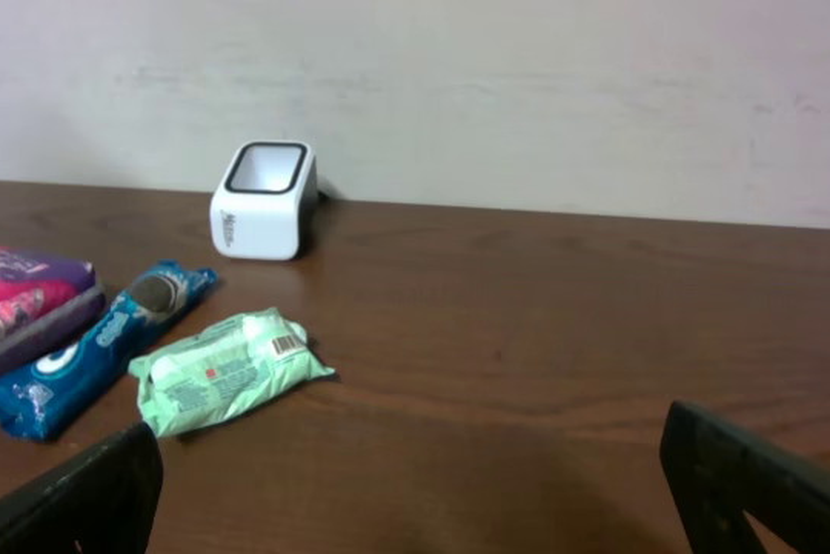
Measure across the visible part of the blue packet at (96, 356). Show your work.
Real size ≈ 18.8 cm
Opposite edges: (1, 424), (214, 273)
Size in the image = √((214 - 1)² + (424 - 273)²) = 261 px
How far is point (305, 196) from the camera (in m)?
0.494
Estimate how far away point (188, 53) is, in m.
0.566
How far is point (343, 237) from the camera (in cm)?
53.9
